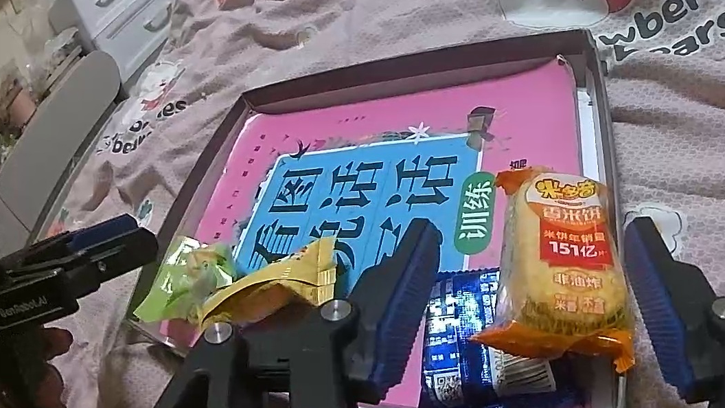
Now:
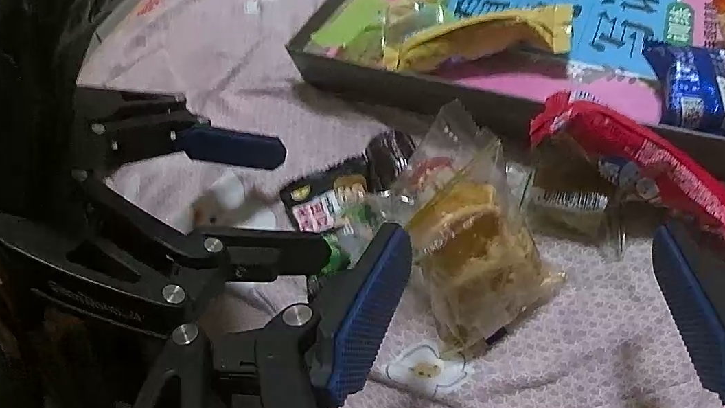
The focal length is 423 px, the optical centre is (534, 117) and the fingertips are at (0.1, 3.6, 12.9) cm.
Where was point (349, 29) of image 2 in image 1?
[162, 296]
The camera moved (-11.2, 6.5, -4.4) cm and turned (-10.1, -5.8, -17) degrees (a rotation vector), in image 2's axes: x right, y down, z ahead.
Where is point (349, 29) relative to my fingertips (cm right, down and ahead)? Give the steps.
In image 1: (162, 296)
Lens distortion: too large to triangulate
Depth by eye ≈ 25.2 cm
Right of the camera ≈ -12.1 cm
Down from the camera ≈ -5.8 cm
Offset = (right, down, depth) - fingertips = (-12.1, -5.8, 25.2) - (0.1, 3.6, 12.9) = (-12.2, -9.4, 12.3) cm
Between the fingers? no
